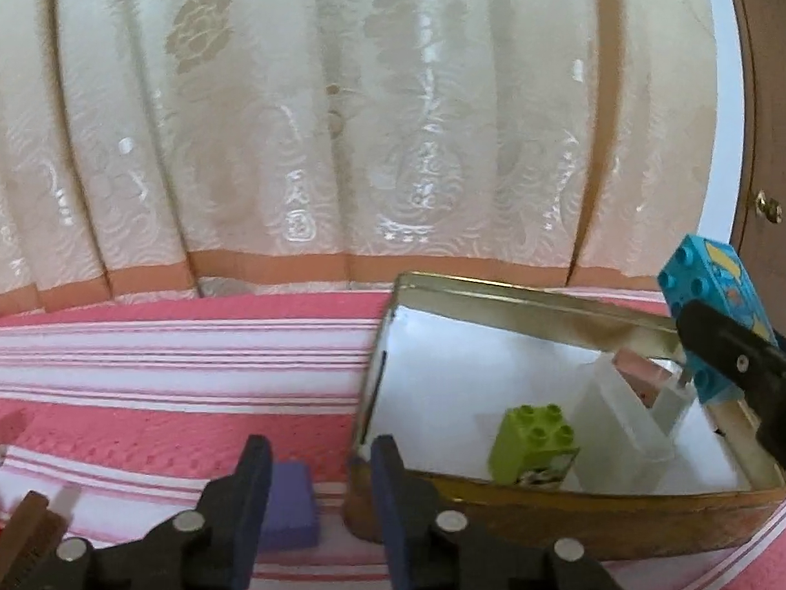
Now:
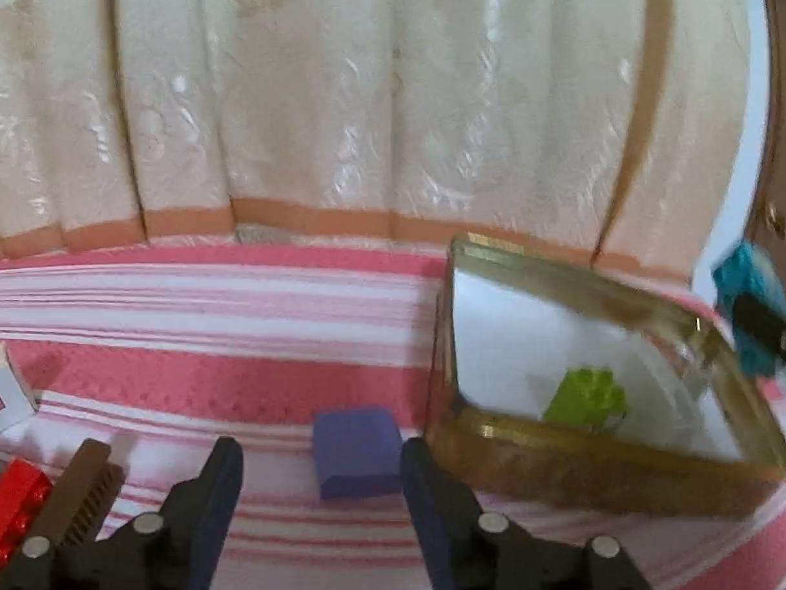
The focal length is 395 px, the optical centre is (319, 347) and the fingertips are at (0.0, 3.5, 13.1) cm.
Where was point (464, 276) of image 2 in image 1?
[411, 312]
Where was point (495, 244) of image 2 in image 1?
[450, 274]
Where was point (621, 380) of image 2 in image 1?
[573, 413]
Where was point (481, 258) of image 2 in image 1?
[431, 293]
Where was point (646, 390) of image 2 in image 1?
[601, 422]
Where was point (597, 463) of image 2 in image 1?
[536, 515]
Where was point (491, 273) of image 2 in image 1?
[443, 306]
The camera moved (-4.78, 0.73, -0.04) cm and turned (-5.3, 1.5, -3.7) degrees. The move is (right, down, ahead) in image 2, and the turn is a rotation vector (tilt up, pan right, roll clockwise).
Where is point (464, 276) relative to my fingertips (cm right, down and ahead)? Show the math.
In image 1: (411, 312)
Lens distortion: too large to triangulate
Depth by eye ≈ 31.0 cm
Right of the camera ≈ 12.0 cm
Down from the camera ≈ -5.9 cm
From the fingertips = (right, down, depth) − fingertips = (12.0, -5.9, 31.0) − (0.0, 3.5, 13.1) = (12.0, -9.4, 17.9) cm
Would closing now pinch that exact spot? no
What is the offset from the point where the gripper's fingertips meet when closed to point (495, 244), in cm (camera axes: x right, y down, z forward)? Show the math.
In image 1: (450, 274)
Lens distortion: too large to triangulate
Depth by eye ≈ 29.1 cm
Right of the camera ≈ 14.3 cm
Down from the camera ≈ -8.4 cm
From the fingertips = (right, down, depth) − fingertips = (14.3, -8.4, 29.1) − (0.0, 3.5, 13.1) = (14.3, -11.9, 16.0) cm
Would closing now pinch that exact spot? no
